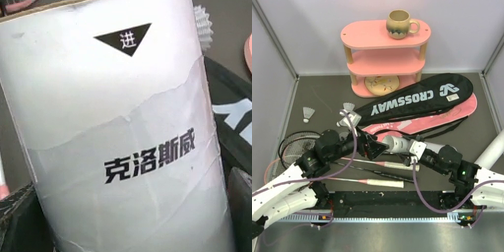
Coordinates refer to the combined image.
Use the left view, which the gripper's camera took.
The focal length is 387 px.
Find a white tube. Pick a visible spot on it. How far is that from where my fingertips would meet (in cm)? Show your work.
Where the fingertips would meet: at (147, 180), depth ≈ 14.9 cm
White tube: at (127, 184), depth ≈ 9.5 cm
Forward = object depth - fingertip depth = 9.5 - 14.9 = -5.4 cm
Right of the fingertips ≈ -0.4 cm
Down from the fingertips ≈ -0.6 cm
Straight-line distance = √(forward² + right² + down²) = √((-5.4)² + (-0.4)² + (-0.6)²) = 5.4 cm
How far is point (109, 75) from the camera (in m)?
0.089
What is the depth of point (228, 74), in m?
0.505
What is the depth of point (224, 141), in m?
0.449
